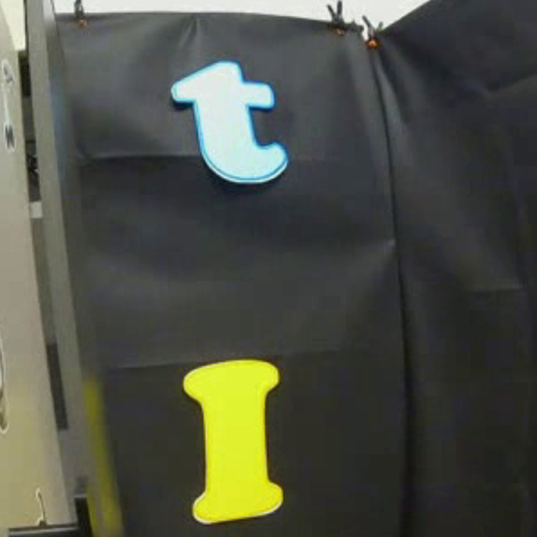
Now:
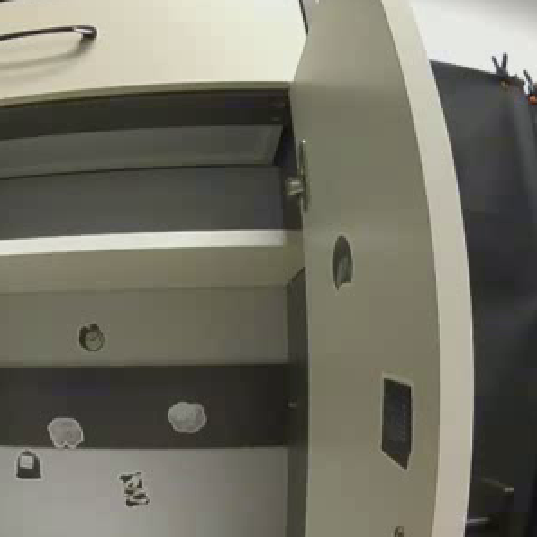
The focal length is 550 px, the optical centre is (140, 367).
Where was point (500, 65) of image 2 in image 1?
[334, 13]
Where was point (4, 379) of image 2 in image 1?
out of view
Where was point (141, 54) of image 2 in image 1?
out of view
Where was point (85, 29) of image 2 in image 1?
out of view
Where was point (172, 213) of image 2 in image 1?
out of view
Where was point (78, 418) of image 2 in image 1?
out of view
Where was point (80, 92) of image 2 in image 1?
out of view
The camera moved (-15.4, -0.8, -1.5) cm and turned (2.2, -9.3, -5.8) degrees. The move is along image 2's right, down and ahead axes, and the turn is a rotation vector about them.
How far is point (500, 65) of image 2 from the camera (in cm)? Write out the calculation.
Match in image 1: (334, 13)
Lens distortion: too large to triangulate
Depth by eye ≈ 75.1 cm
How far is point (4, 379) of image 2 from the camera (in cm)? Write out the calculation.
Match in image 1: out of view, so can't triangulate
Depth by eye ≈ 70.3 cm
